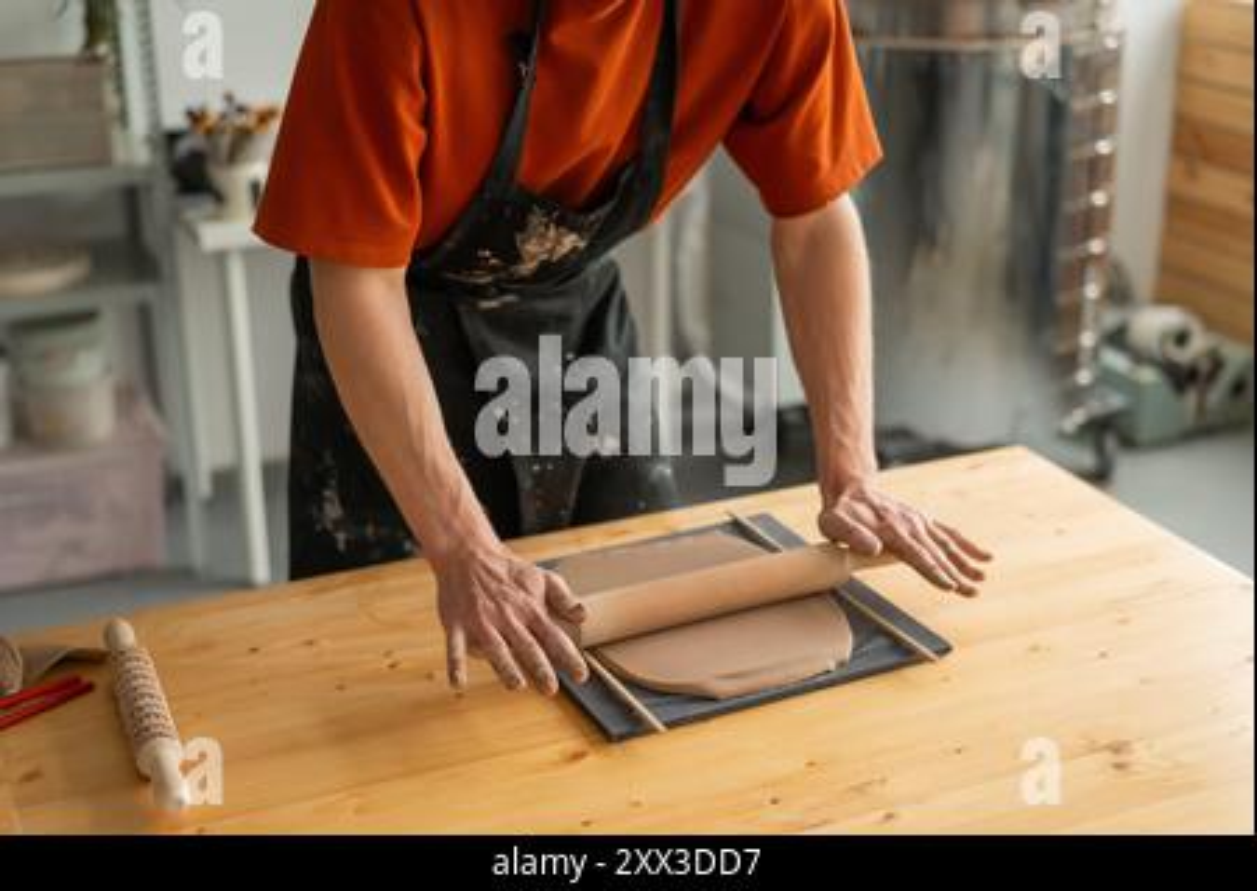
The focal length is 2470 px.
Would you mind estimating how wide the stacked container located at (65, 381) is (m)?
0.147 metres
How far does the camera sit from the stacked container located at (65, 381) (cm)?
385.2 centimetres
